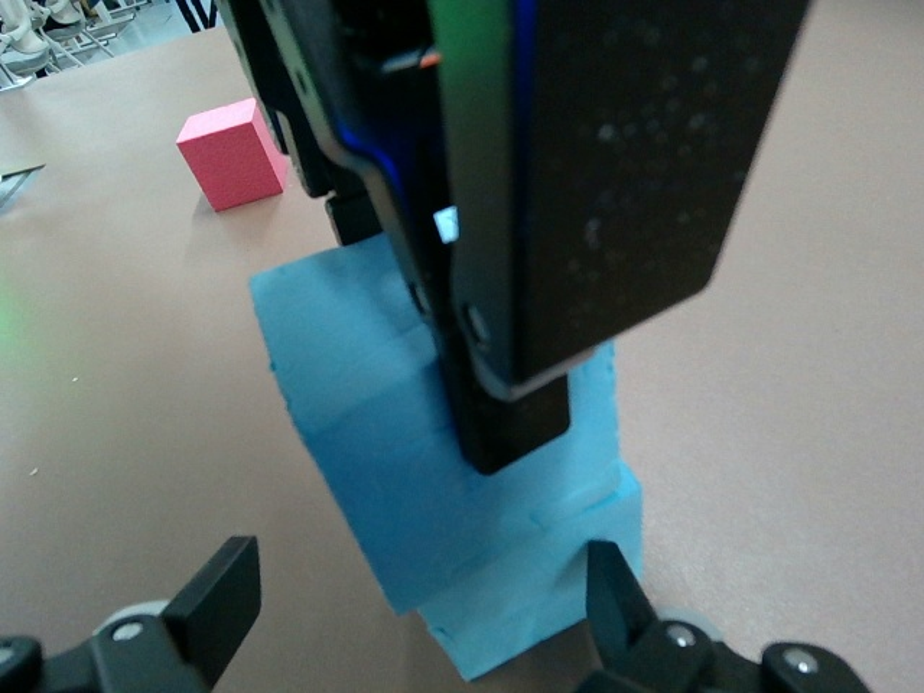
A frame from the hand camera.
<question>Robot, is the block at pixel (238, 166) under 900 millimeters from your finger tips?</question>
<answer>yes</answer>
